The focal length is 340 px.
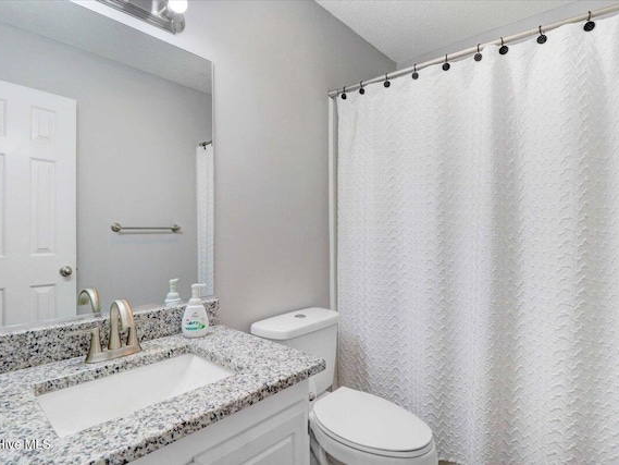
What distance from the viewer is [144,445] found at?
1.86 feet

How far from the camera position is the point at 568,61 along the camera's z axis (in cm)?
125

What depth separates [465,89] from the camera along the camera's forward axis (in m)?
1.47

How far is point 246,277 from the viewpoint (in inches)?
57.2

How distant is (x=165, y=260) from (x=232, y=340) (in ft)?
1.23

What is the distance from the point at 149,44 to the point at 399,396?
1.82 meters

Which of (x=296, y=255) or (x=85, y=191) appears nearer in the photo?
(x=85, y=191)

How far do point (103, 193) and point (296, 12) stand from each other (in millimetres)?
1309

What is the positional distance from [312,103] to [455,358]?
142 cm

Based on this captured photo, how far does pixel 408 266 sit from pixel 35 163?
57.3 inches

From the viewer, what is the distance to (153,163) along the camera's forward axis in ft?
3.85

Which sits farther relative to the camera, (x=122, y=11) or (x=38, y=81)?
(x=122, y=11)

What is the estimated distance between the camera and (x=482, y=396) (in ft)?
4.60

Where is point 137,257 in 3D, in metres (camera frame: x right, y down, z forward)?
(-0.59, 0.09, 1.13)

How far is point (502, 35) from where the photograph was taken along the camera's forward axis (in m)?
2.06

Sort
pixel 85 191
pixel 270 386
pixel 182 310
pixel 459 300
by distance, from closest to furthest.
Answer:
pixel 270 386
pixel 85 191
pixel 182 310
pixel 459 300

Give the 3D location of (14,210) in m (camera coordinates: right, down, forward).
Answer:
(-0.79, -0.06, 0.87)

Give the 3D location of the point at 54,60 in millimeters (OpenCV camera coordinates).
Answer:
(-736, -497, 946)

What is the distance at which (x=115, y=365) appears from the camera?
910mm

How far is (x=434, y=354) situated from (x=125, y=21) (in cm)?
177

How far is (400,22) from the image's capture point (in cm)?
194

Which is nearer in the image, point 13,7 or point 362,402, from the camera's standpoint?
point 13,7

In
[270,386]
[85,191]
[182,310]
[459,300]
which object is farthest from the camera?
[459,300]
